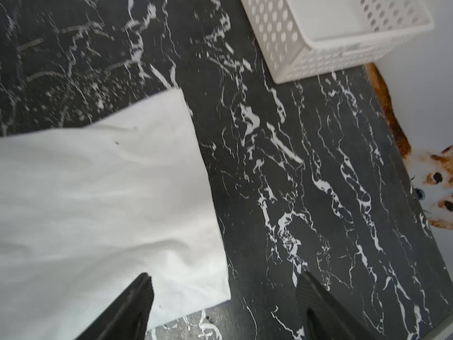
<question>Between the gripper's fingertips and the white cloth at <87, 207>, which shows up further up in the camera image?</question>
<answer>The white cloth at <87, 207>.</answer>
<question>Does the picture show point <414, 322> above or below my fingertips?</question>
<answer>Below.</answer>
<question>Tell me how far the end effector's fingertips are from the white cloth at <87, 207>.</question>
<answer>7 inches.</answer>
